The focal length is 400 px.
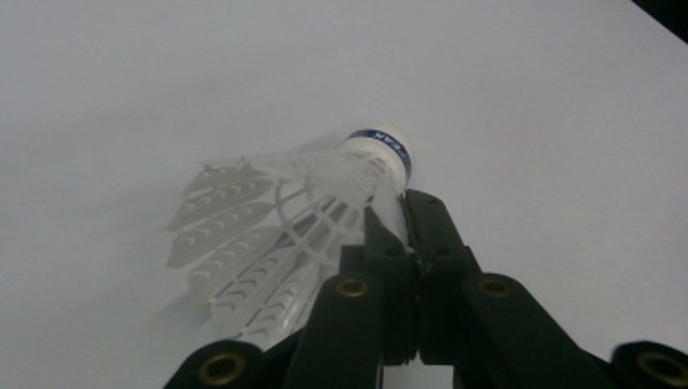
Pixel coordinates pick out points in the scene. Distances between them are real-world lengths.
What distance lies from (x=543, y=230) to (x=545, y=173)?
0.032 metres

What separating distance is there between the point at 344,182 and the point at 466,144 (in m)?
0.086

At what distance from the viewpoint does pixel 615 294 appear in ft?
0.506

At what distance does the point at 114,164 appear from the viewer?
0.134 meters

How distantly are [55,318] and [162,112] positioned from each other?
76 mm

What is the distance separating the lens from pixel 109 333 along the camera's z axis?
108 millimetres

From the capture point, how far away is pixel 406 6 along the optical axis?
0.223m

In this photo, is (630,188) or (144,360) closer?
(144,360)

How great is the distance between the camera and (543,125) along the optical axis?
0.651 feet

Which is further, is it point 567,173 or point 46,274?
point 567,173

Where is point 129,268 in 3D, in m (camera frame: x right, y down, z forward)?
(-0.062, 0.022, 0.118)

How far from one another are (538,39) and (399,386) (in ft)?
0.725

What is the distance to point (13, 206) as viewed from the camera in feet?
0.393

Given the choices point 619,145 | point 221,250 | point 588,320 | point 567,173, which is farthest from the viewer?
point 619,145

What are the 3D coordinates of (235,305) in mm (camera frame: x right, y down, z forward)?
(-26, 27, 96)

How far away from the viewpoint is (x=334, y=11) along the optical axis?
0.205 meters

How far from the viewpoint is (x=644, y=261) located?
0.167 meters
